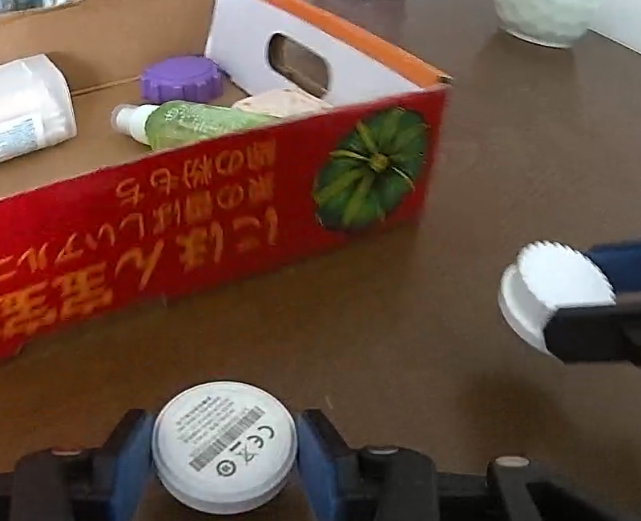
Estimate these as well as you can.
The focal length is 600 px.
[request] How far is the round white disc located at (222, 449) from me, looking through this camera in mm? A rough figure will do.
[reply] 141
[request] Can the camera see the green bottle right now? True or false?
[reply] True.
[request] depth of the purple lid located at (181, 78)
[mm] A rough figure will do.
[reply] 355
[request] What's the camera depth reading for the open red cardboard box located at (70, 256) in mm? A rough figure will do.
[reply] 187
